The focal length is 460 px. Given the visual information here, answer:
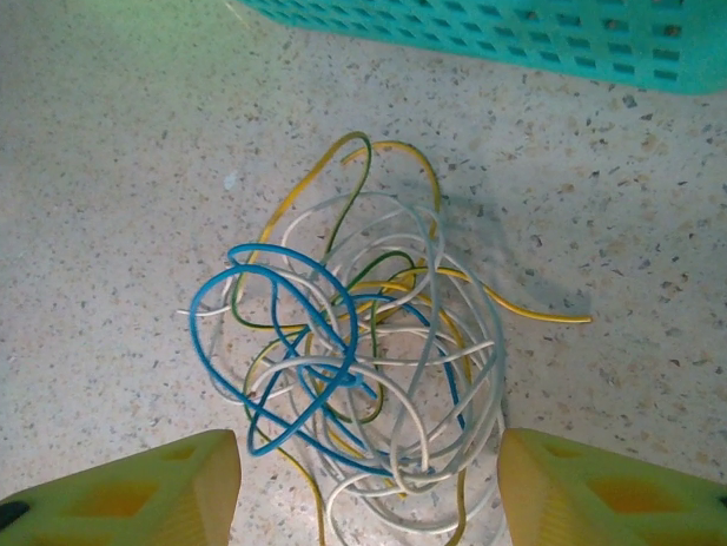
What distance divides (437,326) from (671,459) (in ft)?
0.24

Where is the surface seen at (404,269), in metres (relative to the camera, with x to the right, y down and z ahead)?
(0.015, -0.001, 0.170)

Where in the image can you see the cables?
[359, 360]

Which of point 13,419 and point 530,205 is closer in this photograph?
point 530,205

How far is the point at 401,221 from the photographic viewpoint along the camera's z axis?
175 mm

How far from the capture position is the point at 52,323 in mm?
267

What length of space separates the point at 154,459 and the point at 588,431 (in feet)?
0.38

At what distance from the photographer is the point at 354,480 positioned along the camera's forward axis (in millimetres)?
158

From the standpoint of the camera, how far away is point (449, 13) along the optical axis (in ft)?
0.44

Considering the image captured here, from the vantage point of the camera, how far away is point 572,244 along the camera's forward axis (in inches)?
5.70

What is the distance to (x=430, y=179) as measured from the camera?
172 millimetres

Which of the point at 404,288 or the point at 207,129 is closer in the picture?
the point at 404,288

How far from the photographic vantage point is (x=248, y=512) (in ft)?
0.58

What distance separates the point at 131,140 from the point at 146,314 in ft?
0.35

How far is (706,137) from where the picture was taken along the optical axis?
0.13 metres

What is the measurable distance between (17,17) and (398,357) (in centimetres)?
43.6

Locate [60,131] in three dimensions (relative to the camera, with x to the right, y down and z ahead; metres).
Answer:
(-0.204, -0.095, 0.308)

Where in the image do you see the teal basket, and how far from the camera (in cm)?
(548,35), 12.5 cm

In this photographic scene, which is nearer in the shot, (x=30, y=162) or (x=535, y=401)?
(x=535, y=401)
